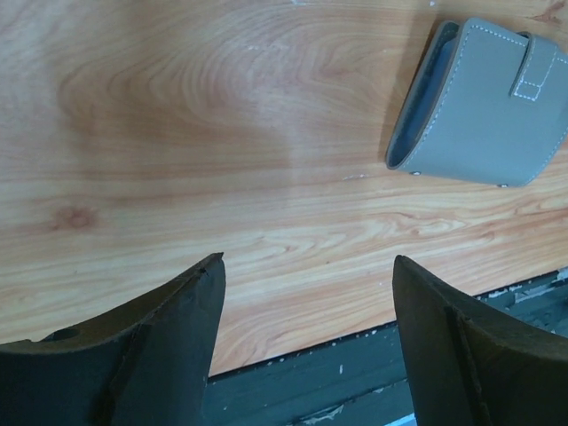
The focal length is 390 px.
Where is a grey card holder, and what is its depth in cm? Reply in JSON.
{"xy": [501, 89], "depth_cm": 18.5}
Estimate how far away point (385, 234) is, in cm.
23.5
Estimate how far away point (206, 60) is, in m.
0.15
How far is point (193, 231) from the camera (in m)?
0.18
